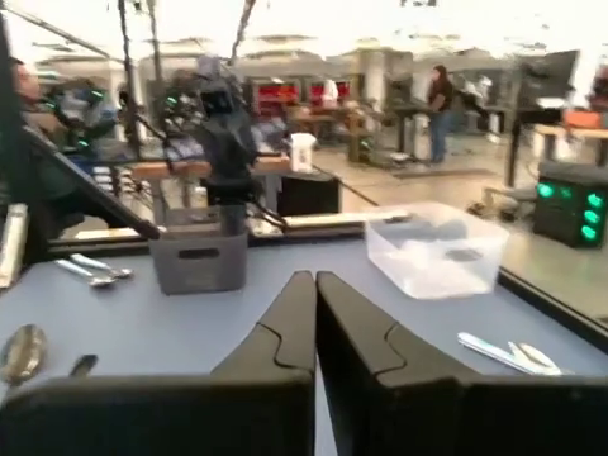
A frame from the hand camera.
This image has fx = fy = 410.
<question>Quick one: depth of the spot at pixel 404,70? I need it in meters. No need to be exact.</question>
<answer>4.73 meters from the camera.</answer>
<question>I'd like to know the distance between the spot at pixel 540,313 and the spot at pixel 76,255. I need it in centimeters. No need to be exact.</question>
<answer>About 70 centimeters apart.</answer>
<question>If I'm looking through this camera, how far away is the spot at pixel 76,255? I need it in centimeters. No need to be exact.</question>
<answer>Around 69 centimeters.</answer>
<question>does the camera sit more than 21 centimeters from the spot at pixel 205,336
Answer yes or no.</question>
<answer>yes</answer>
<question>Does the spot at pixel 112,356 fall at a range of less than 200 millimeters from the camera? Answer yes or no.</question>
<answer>no</answer>
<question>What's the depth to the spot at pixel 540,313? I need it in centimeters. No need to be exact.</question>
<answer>Approximately 52 centimeters.</answer>
